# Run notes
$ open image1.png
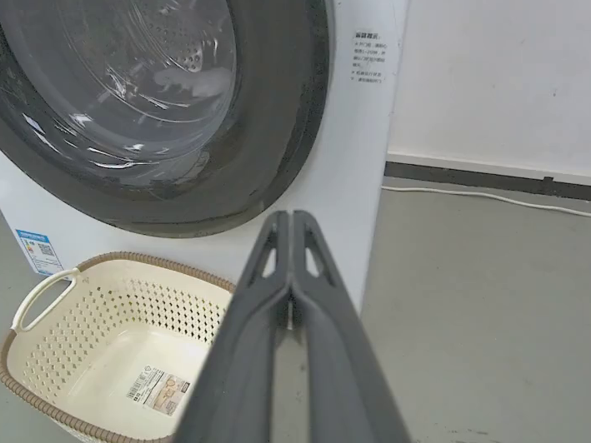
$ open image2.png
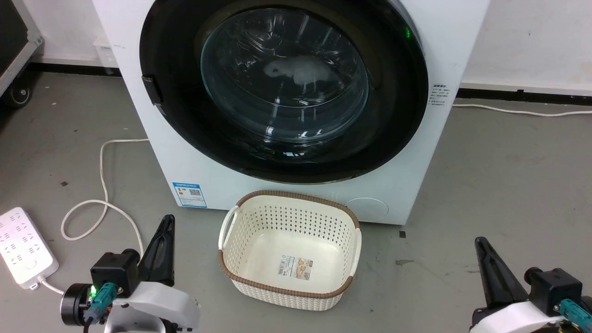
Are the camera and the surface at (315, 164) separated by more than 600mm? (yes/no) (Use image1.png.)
no
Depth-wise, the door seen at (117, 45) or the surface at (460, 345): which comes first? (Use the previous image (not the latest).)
the door seen at (117, 45)
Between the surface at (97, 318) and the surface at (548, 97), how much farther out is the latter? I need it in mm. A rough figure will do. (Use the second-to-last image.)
209mm
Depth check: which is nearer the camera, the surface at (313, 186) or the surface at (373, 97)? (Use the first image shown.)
the surface at (373, 97)
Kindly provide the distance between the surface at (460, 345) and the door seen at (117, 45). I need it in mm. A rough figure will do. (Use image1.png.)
673mm
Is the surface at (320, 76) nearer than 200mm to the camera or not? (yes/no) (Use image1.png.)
no
